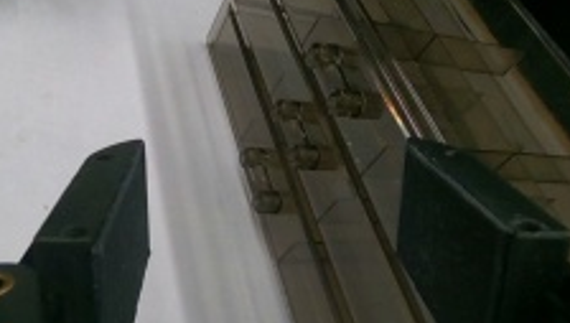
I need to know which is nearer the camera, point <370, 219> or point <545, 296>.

Point <545, 296>

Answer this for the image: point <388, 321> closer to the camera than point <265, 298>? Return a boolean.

True

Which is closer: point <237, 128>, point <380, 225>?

Point <380, 225>

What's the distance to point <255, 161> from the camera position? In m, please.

About 0.264 m

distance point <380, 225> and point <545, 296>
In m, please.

About 0.124 m

